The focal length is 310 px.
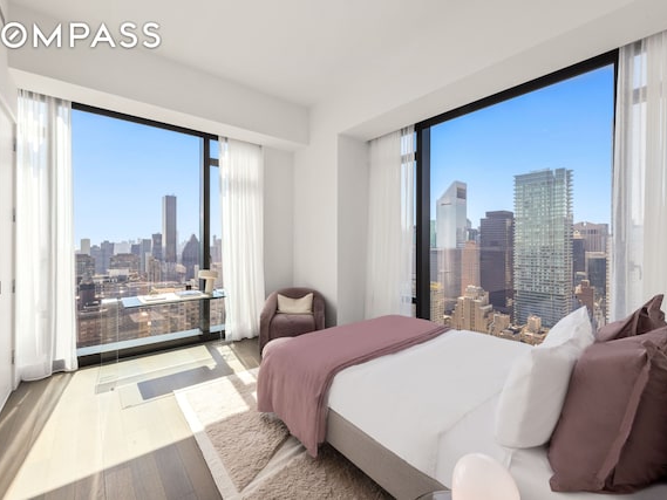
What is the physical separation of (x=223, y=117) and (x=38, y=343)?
291 centimetres

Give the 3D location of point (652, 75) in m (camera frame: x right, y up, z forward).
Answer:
(2.12, 1.16, 2.15)

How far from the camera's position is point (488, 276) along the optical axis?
10.6 ft

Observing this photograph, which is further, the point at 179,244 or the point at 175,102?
the point at 179,244

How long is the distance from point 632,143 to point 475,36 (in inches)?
53.9

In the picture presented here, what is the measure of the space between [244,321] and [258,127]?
8.25ft

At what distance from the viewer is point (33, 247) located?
2815 mm

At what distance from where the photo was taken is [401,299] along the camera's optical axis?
380 cm

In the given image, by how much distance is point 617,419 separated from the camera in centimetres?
98

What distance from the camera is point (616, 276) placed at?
2.27 m

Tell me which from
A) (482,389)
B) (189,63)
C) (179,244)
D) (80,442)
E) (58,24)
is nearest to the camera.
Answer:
(482,389)

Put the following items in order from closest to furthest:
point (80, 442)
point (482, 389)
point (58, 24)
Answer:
point (482, 389), point (80, 442), point (58, 24)

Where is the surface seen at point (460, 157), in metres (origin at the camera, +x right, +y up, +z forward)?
(1.38, 1.01, 3.47)

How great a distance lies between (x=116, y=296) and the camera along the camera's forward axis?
3.39 metres

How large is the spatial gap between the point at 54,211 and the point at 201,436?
8.38ft

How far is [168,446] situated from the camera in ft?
6.47

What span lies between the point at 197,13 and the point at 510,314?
3.87 metres

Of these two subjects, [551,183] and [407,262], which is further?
[407,262]

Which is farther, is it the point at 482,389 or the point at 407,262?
the point at 407,262

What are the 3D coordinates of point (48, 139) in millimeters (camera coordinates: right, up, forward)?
(-2721, 1050, 2911)

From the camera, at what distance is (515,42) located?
2.30 meters

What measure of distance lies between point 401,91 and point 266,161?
7.04 ft

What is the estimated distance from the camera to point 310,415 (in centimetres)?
177
